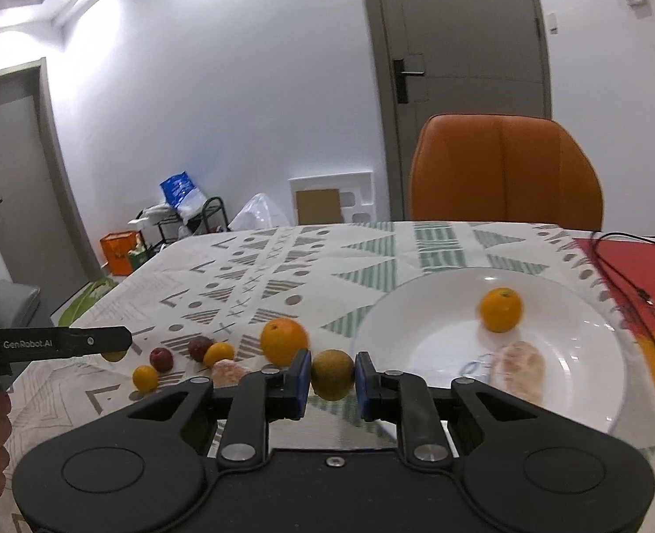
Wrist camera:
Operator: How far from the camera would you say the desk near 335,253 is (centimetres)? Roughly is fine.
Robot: 43
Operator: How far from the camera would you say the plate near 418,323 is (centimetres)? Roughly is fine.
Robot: 27
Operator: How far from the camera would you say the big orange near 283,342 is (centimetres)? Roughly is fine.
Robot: 26
